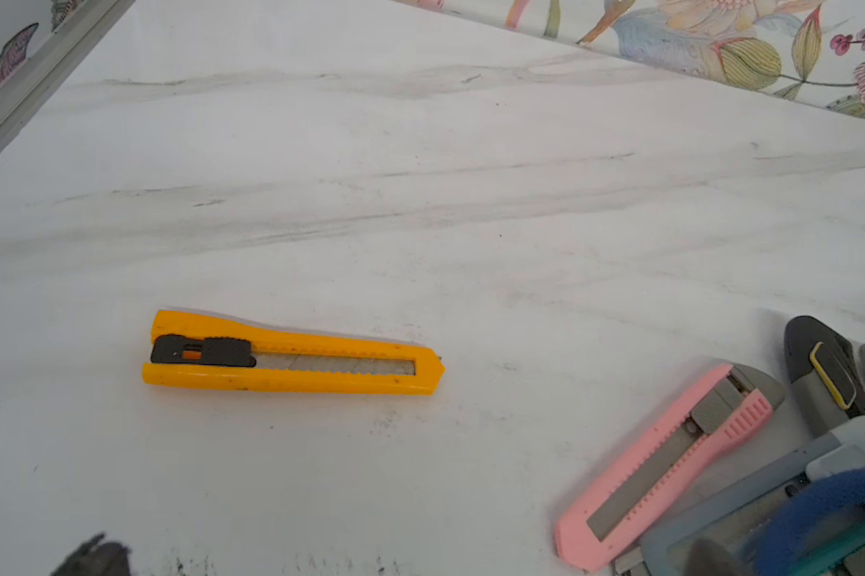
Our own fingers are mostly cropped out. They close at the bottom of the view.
**Question:** What's the horizontal offset of the orange knife near 288,353 from the tool tip in this view? Measure in cm. Format: JSON Positive means right.
**Answer:** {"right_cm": -5.9}

**Question:** Distance from the jaw tips to the orange knife near 288,353 along the approach axis? Measure in cm. Format: JSON
**Answer:** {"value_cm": 15.9}

